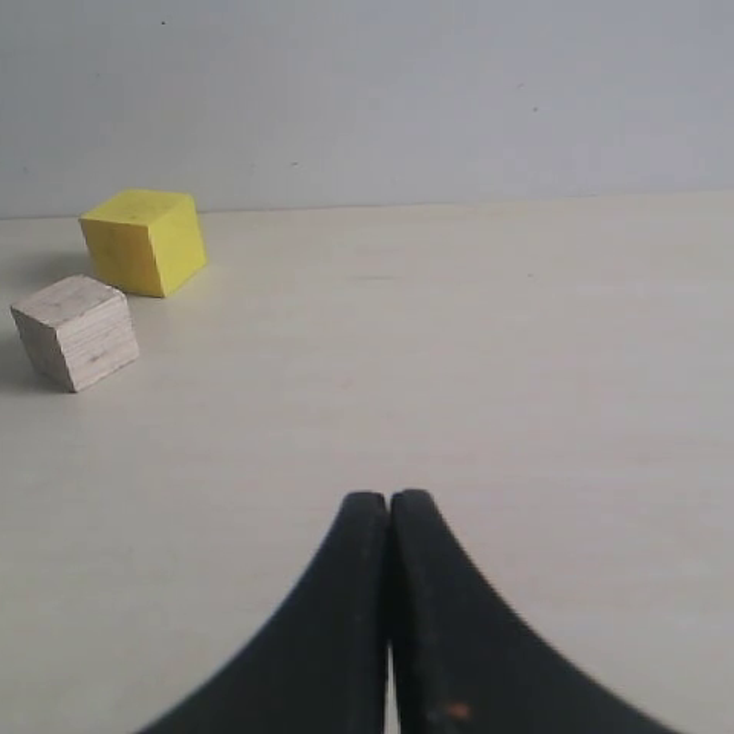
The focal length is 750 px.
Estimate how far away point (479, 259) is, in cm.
59.3
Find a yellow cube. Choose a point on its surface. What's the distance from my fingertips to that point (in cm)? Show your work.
Where the fingertips would meet: at (387, 548), depth ≈ 12.0 cm
Yellow cube: at (144, 240), depth ≈ 54.7 cm
Forward = object depth - fingertip depth = 54.7 - 12.0 = 42.7 cm
Right of the fingertips ≈ -17.0 cm
Down from the fingertips ≈ -10.3 cm
Distance = √(forward² + right² + down²) = √(42.7² + (-17.0)² + (-10.3)²) = 47.1 cm
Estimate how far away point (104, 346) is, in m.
0.480
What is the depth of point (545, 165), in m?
0.664
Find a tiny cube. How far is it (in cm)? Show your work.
Location: (72, 324)
Opposite edges: (30, 355), (127, 307)
Apparent size = √((127 - 30)² + (355 - 307)²) = 108 px
True size ≈ 6.8 cm
Depth = focal length × true size / apparent size = 750 × 6.8 / 108 = 47.2 cm
